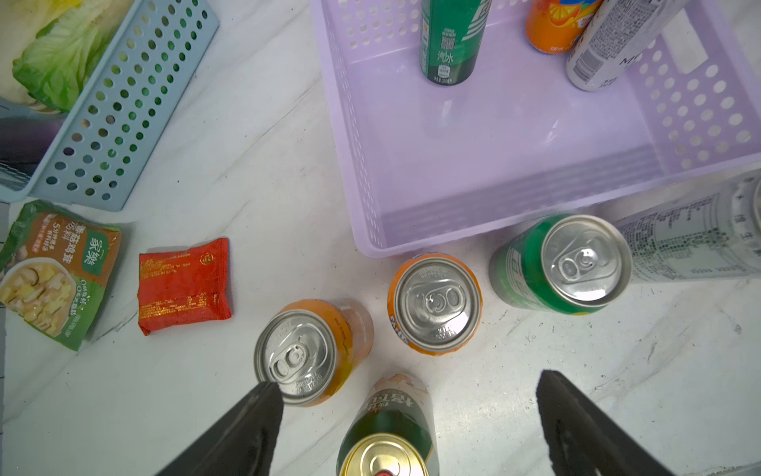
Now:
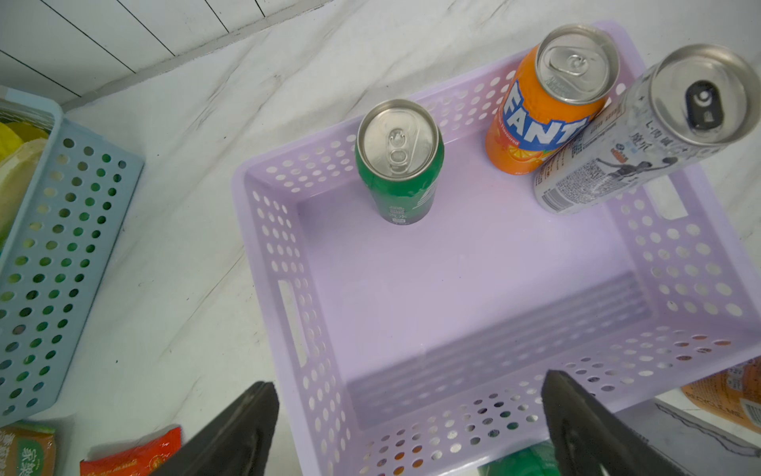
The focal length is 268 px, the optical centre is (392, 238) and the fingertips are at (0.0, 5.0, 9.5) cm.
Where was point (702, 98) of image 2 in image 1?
out of view
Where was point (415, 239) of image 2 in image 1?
[455, 102]
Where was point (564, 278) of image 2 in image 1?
[586, 144]
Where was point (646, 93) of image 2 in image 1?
out of view
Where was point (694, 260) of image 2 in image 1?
[711, 102]
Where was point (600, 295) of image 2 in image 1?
[619, 161]
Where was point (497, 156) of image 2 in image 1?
[537, 29]
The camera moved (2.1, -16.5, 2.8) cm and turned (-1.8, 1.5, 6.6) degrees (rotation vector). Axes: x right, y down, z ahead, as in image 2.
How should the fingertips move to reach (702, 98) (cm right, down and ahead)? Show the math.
In image 1: out of view, so can't triangulate
Depth by eye ≈ 13.5 cm
Right of the camera ≈ 15.6 cm
Down from the camera ≈ -6.7 cm
Offset = (right, down, depth) - fingertips = (15.6, -6.7, 13.5) - (0.0, 5.0, 9.5) = (15.6, -11.7, 4.0) cm
Between the fingers? no
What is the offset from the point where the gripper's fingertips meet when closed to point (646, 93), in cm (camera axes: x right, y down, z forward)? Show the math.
In image 1: out of view, so can't triangulate
Depth by eye ≈ 14.0 cm
Right of the camera ≈ 13.3 cm
Down from the camera ≈ -7.1 cm
Offset = (right, down, depth) - fingertips = (13.3, -7.1, 14.0) - (0.0, 5.0, 9.5) = (13.3, -12.1, 4.5) cm
Between the fingers? no
